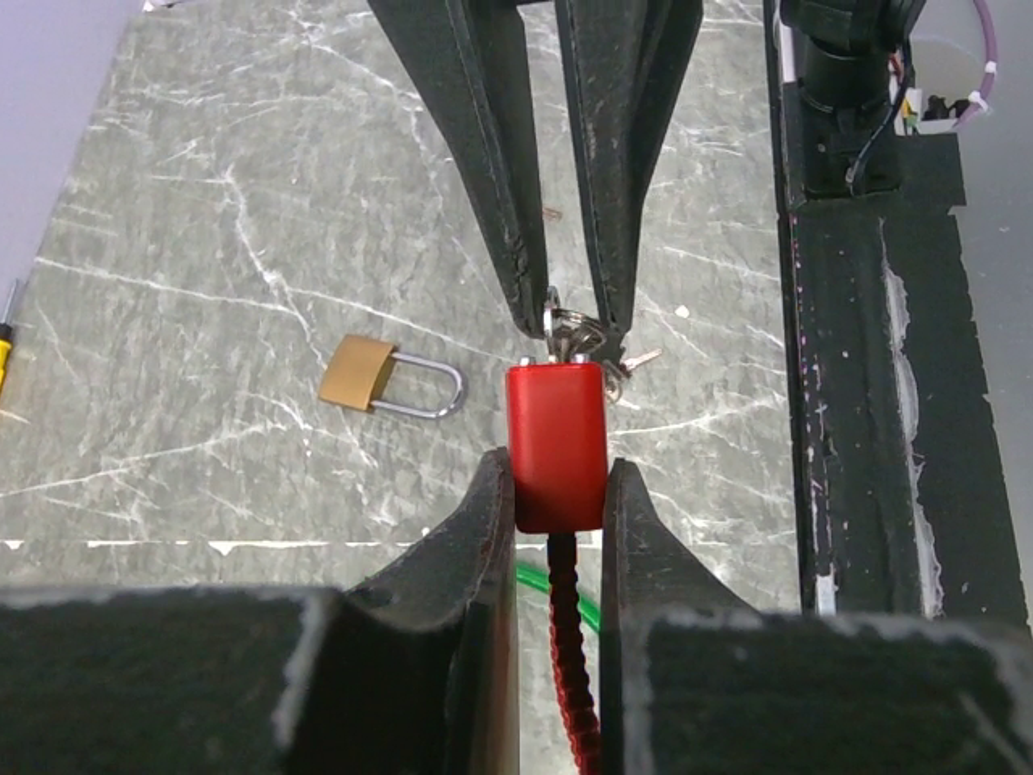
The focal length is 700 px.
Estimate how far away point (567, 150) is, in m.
0.596
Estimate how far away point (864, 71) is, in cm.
50.0
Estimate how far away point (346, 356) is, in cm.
54.4
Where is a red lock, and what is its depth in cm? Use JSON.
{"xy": [557, 404], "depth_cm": 12.4}
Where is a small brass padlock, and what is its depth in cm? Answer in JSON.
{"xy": [367, 356], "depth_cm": 54.1}
